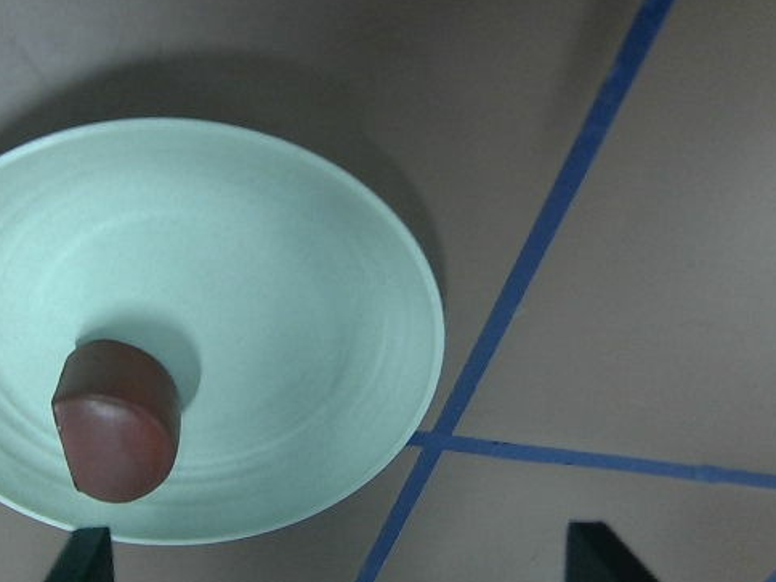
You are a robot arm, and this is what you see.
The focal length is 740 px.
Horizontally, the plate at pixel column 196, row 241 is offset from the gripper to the left.
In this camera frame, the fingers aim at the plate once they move up.
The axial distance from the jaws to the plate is eleven centimetres.
